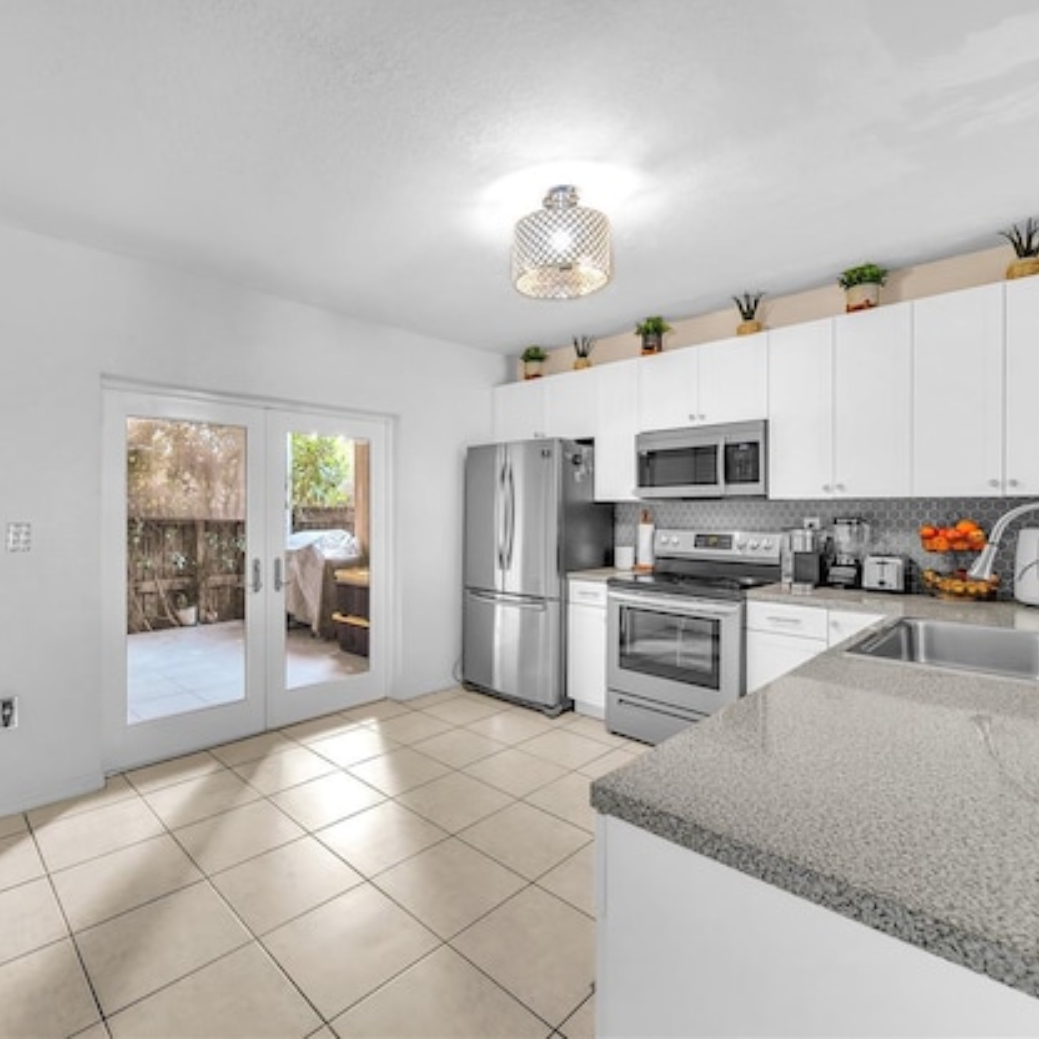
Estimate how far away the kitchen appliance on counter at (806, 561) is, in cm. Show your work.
Edge pixels: (806, 526), (807, 588)
Actual size ≈ 32.2 cm
Apparent size = √((807 − 806)² + (588 − 526)²) = 62 px
Focal length ≈ 640 px
Distance from the camera = focal length × actual size / apparent size = 640 × 32.2 / 62 = 332.4 cm
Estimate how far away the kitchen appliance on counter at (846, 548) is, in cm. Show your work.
Edge pixels: (853, 517), (841, 587)
Actual size ≈ 37.6 cm
Apparent size = √((853 − 841)² + (587 − 517)²) = 71 px
Distance from the camera = focal length × actual size / apparent size = 640 × 37.6 / 71 = 338.9 cm
